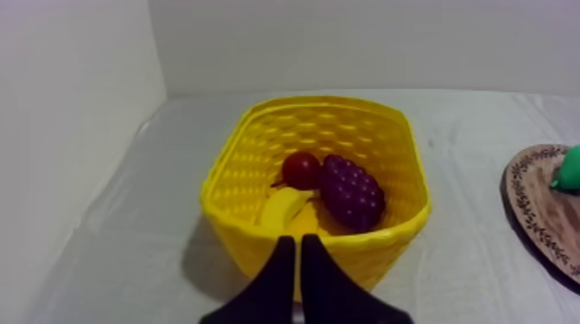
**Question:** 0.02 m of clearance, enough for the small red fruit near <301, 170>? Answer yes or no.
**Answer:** No.

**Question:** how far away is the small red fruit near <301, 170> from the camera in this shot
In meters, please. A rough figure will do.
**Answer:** Close to 0.39 m.

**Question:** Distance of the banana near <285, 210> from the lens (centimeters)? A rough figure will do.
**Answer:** 36 cm from the camera.

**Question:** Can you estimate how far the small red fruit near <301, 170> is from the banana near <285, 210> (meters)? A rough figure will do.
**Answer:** 0.06 m

